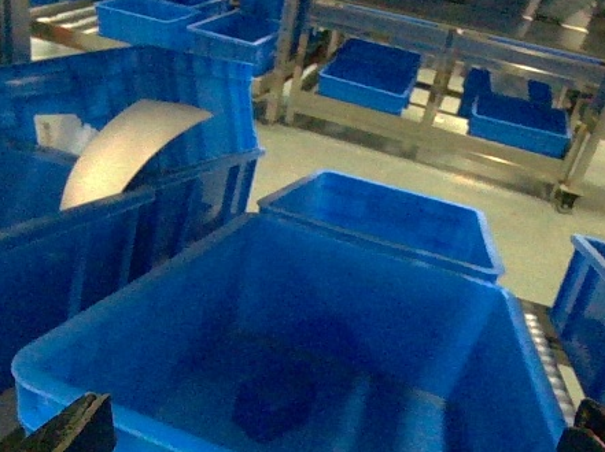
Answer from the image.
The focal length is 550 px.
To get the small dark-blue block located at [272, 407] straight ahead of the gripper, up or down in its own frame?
down

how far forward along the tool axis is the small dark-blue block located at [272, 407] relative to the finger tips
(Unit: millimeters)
~300 mm

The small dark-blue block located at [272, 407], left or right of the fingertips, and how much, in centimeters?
left by 2.8 cm

